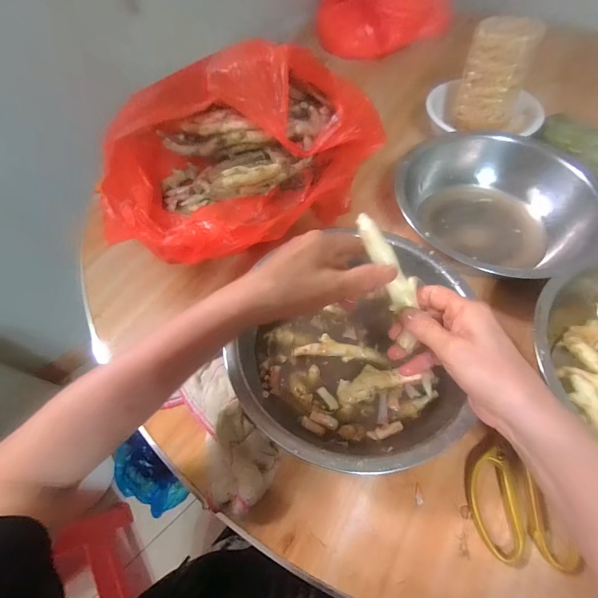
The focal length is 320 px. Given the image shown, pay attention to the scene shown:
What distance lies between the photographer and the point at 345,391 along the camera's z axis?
0.363 m

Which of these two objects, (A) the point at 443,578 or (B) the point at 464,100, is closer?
(A) the point at 443,578

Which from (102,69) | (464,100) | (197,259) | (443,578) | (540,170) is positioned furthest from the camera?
(102,69)

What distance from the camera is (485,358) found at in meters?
0.239

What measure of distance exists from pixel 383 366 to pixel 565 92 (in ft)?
2.677

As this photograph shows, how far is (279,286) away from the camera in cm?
25.5

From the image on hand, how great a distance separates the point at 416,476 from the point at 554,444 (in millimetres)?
157

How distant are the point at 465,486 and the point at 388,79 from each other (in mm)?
795

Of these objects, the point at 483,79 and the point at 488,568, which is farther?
the point at 483,79

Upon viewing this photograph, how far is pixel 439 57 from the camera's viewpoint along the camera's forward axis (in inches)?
29.72

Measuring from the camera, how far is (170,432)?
14.93 inches

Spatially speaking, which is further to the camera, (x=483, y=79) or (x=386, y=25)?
(x=386, y=25)

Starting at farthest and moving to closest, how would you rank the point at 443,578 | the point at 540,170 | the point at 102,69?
the point at 102,69
the point at 540,170
the point at 443,578

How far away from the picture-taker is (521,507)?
32.2 cm

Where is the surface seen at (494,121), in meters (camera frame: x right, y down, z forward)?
(0.336, -0.305, 0.552)

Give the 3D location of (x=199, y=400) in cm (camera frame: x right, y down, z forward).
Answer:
(-11.8, 12.2, 38.3)

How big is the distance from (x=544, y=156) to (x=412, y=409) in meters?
0.451

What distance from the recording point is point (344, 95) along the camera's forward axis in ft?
1.475

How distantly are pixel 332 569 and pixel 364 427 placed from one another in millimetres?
134

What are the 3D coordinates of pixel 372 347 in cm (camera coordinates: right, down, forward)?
(8.8, 5.8, 38.3)

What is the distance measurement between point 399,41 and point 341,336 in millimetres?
818

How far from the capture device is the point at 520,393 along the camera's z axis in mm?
228

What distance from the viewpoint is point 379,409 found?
35.1cm
